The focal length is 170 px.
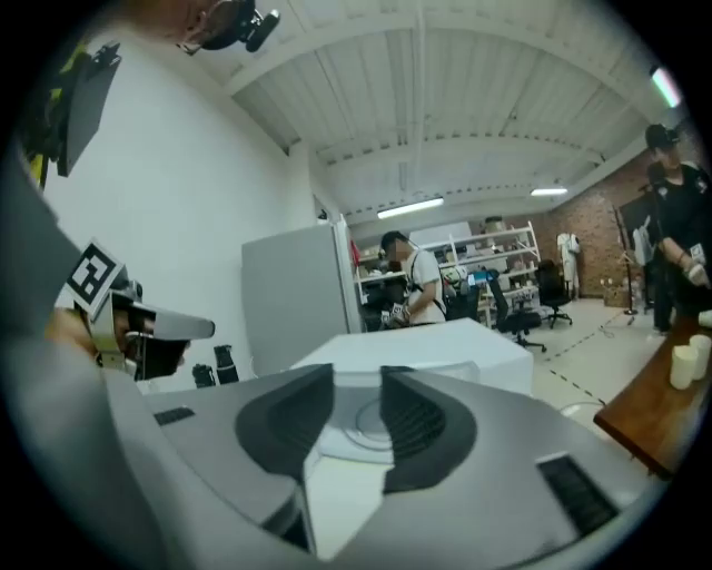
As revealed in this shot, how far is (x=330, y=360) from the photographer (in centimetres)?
34.8

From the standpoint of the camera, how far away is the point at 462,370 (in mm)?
233

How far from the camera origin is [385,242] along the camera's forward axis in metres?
1.372

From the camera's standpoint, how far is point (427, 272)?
1146mm

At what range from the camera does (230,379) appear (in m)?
0.564
